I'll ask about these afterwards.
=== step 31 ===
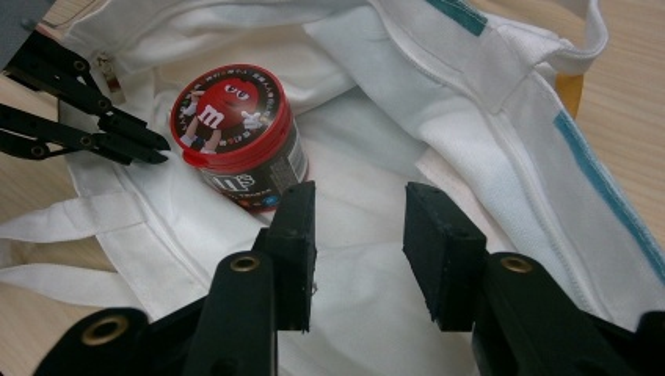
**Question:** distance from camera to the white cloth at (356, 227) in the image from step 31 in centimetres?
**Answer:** 22.2

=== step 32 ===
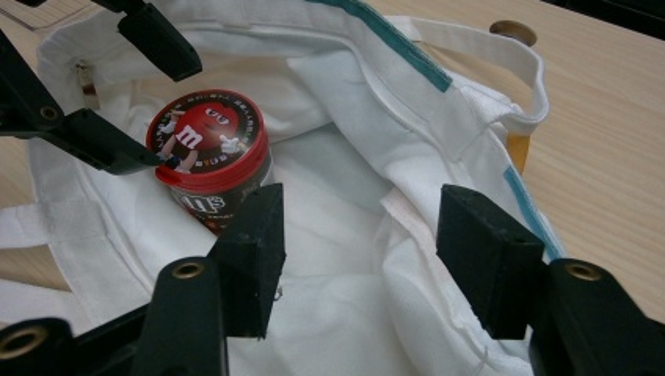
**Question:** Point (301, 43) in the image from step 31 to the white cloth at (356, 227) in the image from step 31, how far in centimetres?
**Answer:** 15.1

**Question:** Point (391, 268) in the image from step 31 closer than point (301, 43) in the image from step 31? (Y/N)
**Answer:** Y.

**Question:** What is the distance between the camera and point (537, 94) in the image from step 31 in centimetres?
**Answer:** 13.1

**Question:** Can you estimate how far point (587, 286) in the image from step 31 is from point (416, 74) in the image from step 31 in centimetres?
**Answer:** 12.1

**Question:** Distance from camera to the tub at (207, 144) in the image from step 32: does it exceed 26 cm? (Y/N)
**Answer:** N.

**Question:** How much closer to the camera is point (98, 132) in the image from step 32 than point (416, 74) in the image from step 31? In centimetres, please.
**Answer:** 4.3

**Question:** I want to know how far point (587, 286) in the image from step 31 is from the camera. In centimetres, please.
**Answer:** 12.5

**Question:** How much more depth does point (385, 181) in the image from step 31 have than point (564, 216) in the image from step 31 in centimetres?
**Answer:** 10.5

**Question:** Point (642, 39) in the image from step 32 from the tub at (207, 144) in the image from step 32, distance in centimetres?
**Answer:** 46.4

